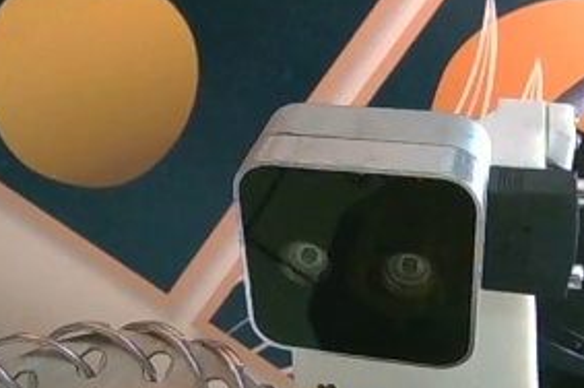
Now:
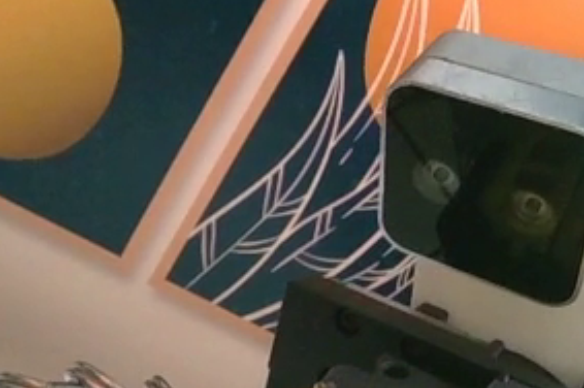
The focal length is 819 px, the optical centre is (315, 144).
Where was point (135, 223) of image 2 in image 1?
[186, 263]
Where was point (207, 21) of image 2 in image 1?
[281, 71]
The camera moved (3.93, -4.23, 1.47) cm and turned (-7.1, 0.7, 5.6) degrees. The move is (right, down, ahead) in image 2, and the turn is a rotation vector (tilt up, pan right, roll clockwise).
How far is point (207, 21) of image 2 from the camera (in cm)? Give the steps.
In image 1: (281, 71)
Lens distortion: small
Corrected for the turn = (281, 71) rotated by (7.1, -0.7, -5.6) degrees = (258, -29)
Disparity in x = 258 - 207 = 51 px
Pixels from centre = 258 - 315 = -57 px
Depth = (focal length * move right - pixels from centre * move ahead) / disparity = (819 * 3.93 - (-57) * 1.47) / 51 = (3218.67 - (-83.79)) / 51 = 3302.46 / 51 = 64.8 cm
